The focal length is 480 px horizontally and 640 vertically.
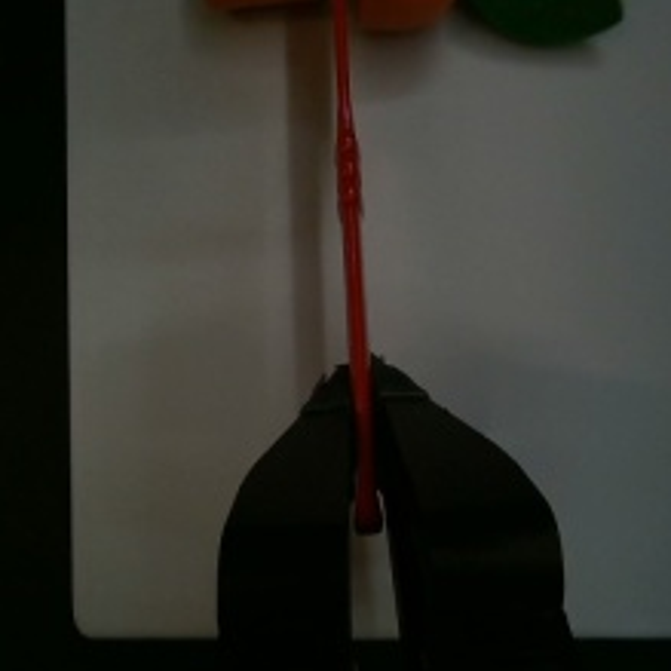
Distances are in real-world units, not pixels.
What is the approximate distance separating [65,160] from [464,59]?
0.447 ft

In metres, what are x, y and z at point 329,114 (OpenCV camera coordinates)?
(-0.002, -0.054, 0.158)

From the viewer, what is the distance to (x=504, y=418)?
0.15 m

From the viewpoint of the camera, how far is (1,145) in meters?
0.16

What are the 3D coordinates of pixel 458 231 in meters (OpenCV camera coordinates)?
(0.040, -0.025, 0.157)

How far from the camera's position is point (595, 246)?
155 millimetres

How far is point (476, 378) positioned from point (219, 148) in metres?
0.10

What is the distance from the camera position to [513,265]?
0.512 feet

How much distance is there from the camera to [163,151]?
0.523 feet

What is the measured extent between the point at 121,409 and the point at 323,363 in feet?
0.22

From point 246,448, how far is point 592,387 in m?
0.11

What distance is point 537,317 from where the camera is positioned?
15.5 centimetres

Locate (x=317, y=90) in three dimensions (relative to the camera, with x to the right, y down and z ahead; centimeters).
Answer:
(-0.6, -6.1, 15.9)

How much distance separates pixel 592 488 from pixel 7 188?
0.679 ft

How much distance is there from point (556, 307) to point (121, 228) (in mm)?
144

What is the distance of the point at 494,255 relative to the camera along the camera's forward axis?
0.16 m

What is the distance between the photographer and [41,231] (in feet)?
0.53

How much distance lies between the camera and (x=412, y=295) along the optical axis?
157 mm
